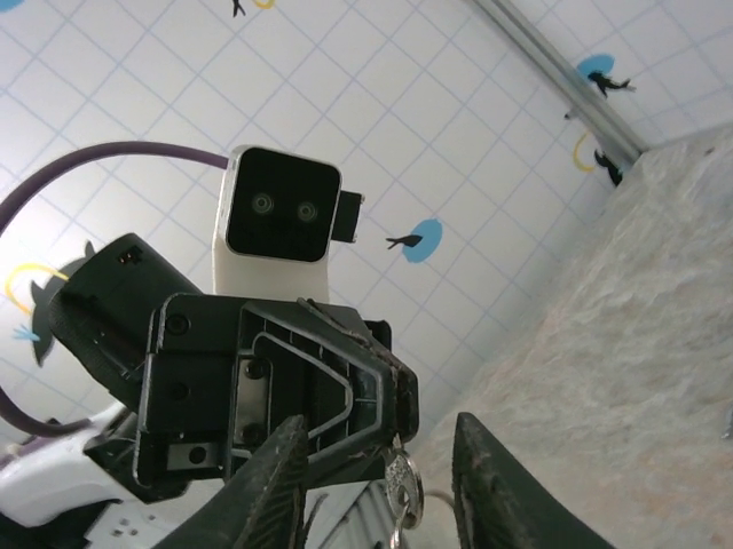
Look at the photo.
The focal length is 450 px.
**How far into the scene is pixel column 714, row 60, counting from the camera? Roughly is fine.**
59 centimeters

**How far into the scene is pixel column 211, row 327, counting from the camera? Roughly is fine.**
16 centimeters

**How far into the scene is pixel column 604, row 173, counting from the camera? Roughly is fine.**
81 centimeters

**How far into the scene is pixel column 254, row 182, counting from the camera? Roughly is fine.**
18 centimeters

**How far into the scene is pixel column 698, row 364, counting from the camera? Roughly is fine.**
40 centimeters

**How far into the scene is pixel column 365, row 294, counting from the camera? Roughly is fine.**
73 centimeters

